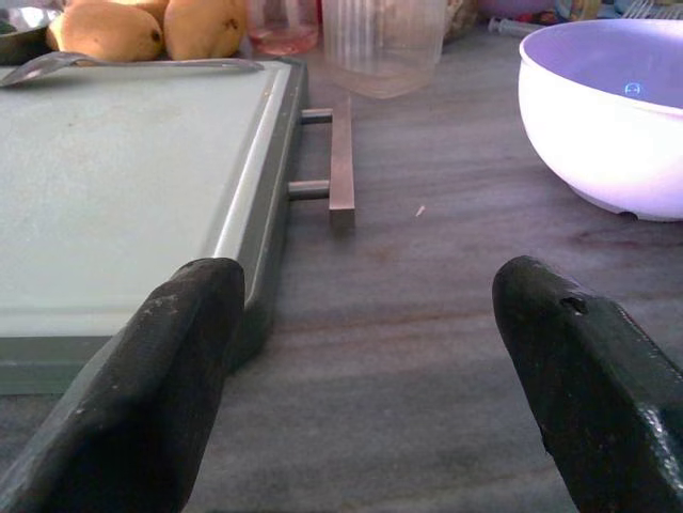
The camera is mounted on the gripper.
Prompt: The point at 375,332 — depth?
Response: 15.2 cm, roughly.

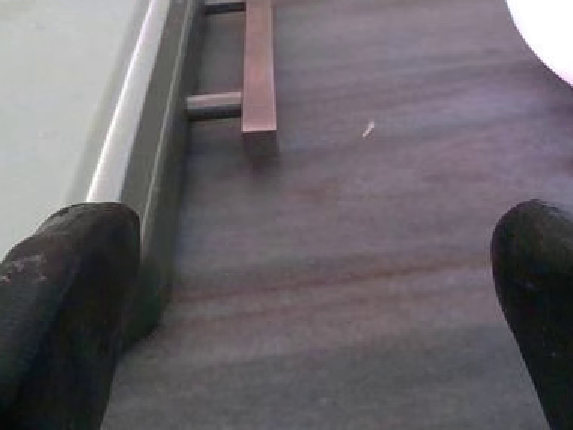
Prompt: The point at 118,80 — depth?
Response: 20.8 cm, roughly.

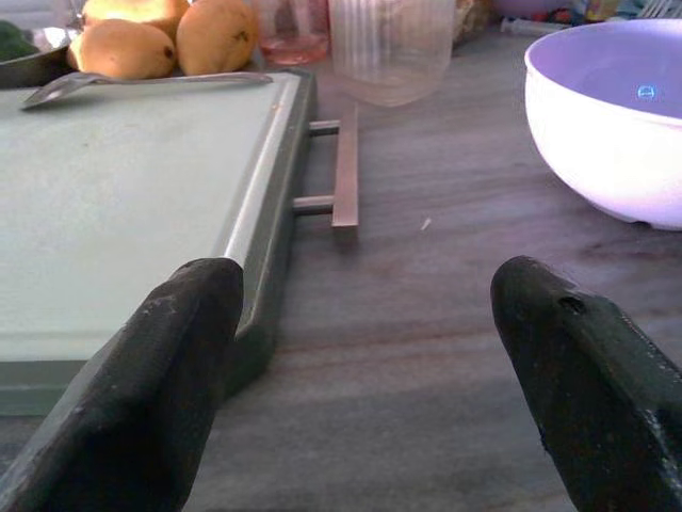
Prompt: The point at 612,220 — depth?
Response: 19.9 cm, roughly.

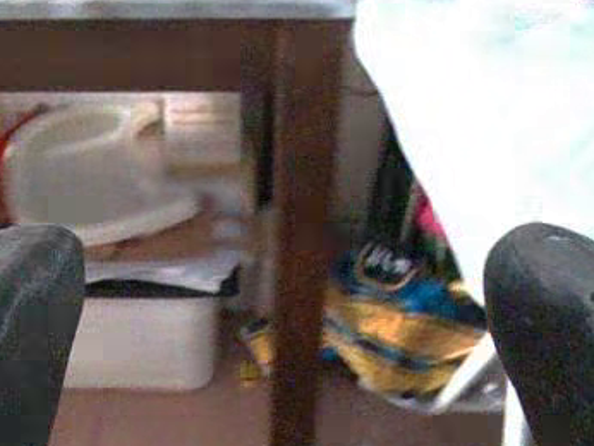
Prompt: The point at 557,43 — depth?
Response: 50.5 cm, roughly.

